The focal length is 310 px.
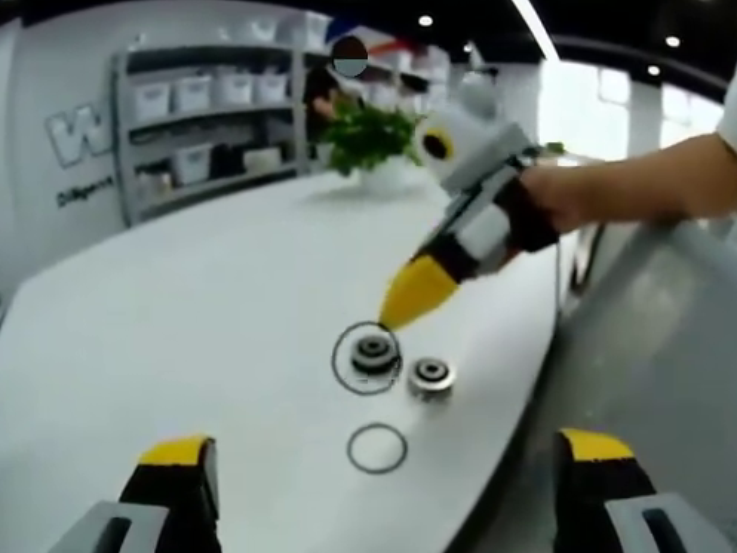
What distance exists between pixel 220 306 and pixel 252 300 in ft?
0.157

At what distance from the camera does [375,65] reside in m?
2.918

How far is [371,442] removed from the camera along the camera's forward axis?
0.697 feet

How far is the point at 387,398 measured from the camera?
0.253 m

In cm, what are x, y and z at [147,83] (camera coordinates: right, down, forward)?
(-179.3, -158.6, 171.6)

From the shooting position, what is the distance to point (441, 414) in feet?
0.768

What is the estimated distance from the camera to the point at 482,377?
0.878 ft

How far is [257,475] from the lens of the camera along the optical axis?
7.23 inches

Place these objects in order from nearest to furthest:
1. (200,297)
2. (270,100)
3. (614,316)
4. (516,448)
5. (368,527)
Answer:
1. (368,527)
2. (516,448)
3. (614,316)
4. (200,297)
5. (270,100)

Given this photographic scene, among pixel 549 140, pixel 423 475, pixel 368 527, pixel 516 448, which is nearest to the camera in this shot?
pixel 368 527

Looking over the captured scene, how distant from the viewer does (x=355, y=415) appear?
0.237 m

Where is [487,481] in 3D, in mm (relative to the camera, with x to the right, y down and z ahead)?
(82, 142, 174)

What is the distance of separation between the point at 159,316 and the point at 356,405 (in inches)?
12.54

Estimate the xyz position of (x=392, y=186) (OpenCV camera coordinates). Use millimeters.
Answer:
(72, -282, 950)

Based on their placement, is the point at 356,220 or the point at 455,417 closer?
the point at 455,417

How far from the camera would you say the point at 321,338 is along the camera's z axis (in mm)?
331

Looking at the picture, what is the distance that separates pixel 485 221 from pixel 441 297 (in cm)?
5.3

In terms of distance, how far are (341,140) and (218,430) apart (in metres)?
0.835

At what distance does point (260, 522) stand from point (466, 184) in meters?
0.284

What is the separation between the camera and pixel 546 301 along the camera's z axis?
38.0 cm

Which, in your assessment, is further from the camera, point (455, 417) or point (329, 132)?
point (329, 132)

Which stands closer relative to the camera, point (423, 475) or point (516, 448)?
point (423, 475)

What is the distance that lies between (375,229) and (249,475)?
54.7 cm
